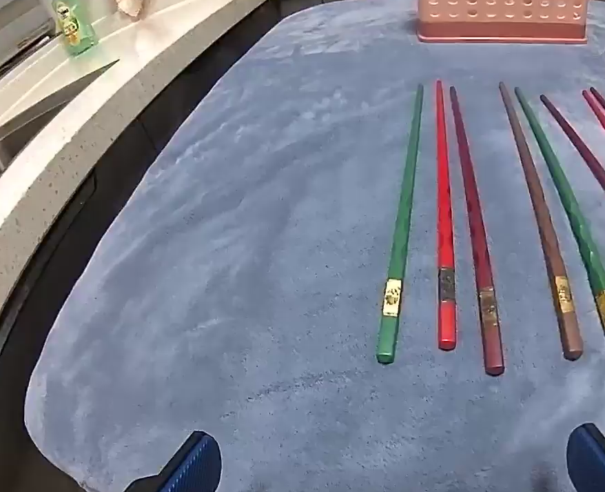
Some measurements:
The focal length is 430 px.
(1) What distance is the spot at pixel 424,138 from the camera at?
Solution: 10.5 in
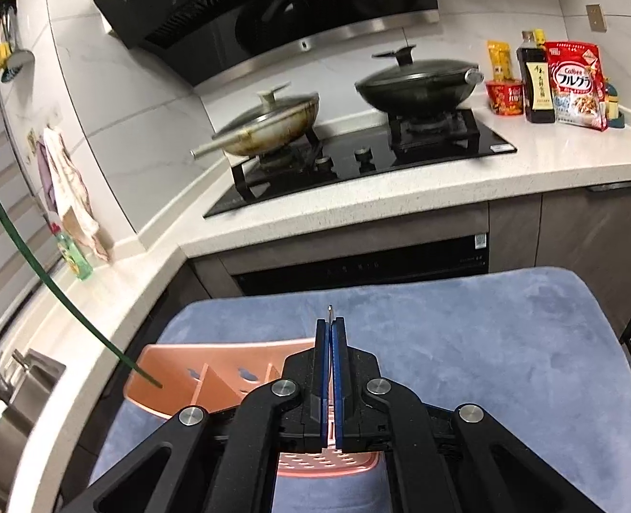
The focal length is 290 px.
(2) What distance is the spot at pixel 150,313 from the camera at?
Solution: 21.5 in
